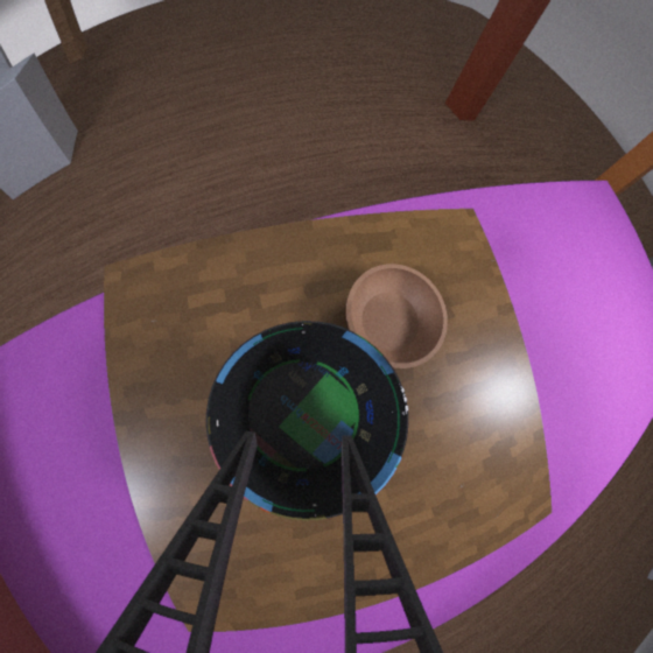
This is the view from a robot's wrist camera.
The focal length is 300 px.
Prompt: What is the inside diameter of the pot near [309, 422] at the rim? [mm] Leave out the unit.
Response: 121

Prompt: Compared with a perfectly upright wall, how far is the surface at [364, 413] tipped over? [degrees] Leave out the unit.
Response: 15

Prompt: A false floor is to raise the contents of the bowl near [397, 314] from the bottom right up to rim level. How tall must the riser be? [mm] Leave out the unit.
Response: 24

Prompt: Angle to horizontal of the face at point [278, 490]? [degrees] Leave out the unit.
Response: 82

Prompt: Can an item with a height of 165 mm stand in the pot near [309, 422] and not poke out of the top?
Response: no

